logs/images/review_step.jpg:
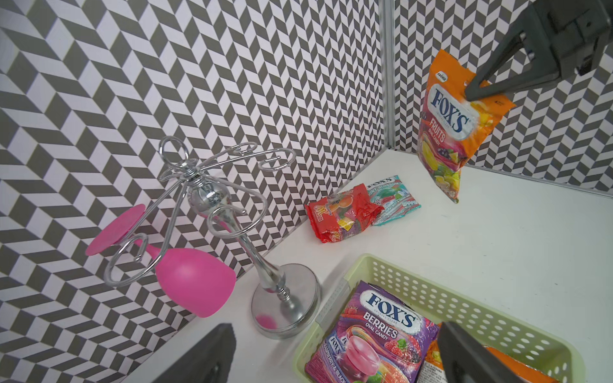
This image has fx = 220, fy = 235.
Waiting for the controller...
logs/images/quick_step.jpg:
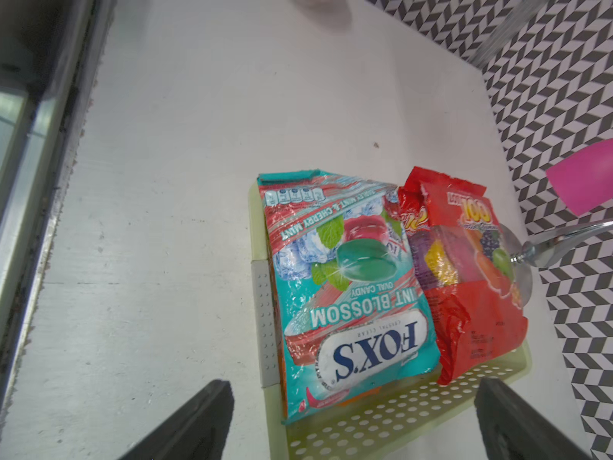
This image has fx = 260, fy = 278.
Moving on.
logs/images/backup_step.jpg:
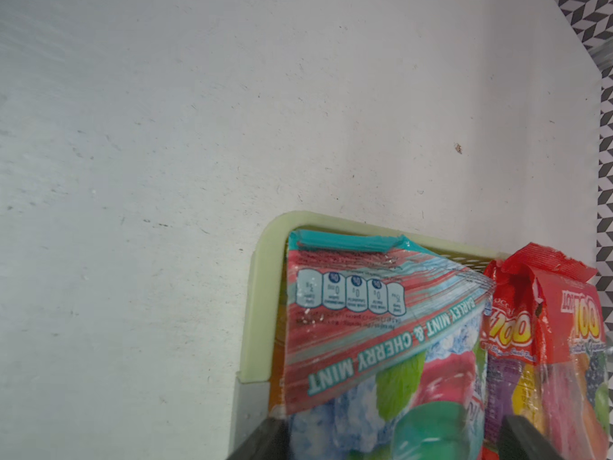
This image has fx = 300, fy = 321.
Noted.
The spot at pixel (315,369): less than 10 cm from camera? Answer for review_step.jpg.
Nope

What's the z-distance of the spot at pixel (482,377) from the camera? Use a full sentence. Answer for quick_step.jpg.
The distance between the lens and the spot at pixel (482,377) is 25.4 cm.

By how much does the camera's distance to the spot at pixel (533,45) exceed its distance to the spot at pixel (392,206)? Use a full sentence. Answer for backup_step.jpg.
Along the depth axis, the spot at pixel (533,45) lies beyond the spot at pixel (392,206) by 16.0 cm.

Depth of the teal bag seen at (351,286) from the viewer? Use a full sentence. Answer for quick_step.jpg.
The depth of the teal bag seen at (351,286) is 18.5 cm.

